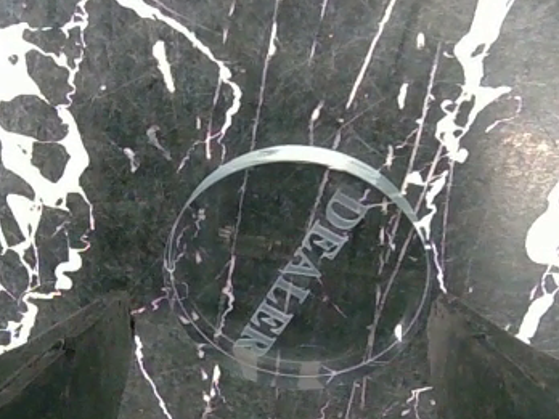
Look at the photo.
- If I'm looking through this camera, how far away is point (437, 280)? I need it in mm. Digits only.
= 154
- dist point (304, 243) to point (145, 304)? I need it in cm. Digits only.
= 4.7
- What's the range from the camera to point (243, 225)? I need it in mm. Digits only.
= 153
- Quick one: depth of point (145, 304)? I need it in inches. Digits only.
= 6.6
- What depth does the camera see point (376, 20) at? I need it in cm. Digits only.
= 13.0
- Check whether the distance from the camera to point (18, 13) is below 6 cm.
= Nope
